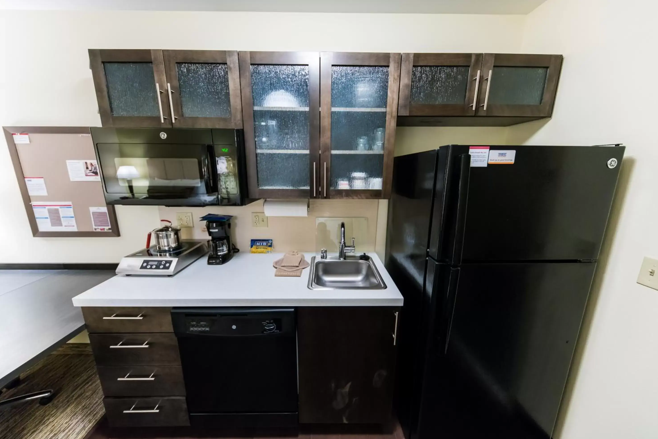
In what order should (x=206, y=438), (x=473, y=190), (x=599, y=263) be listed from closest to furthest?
(x=473, y=190) < (x=599, y=263) < (x=206, y=438)

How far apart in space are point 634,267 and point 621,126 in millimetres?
604

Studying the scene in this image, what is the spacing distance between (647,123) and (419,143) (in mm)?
958

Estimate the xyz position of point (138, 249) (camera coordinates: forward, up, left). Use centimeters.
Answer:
(173, -22, 140)

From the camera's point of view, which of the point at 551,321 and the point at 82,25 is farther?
the point at 82,25

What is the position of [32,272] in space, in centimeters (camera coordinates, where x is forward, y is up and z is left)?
(170, -39, 217)

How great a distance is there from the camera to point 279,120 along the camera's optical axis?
134cm

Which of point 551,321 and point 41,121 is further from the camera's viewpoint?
point 41,121

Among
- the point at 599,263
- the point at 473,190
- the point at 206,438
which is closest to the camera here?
the point at 473,190

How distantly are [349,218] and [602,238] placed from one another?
1.27 metres

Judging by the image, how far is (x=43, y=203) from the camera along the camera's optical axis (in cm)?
160

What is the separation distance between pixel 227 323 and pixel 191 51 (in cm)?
139

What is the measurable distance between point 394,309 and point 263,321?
0.66 meters

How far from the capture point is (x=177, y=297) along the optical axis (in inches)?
45.2

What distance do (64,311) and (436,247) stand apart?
1974 mm

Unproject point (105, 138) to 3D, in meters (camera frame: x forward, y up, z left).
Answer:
(1.19, 0.41, 1.13)

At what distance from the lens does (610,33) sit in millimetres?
1075

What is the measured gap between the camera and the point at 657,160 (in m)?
0.93

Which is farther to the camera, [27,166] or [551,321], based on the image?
[27,166]

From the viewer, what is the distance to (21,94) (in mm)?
1470

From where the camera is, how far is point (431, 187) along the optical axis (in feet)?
3.43

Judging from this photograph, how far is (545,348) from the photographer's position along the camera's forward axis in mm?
1169

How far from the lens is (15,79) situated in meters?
1.45
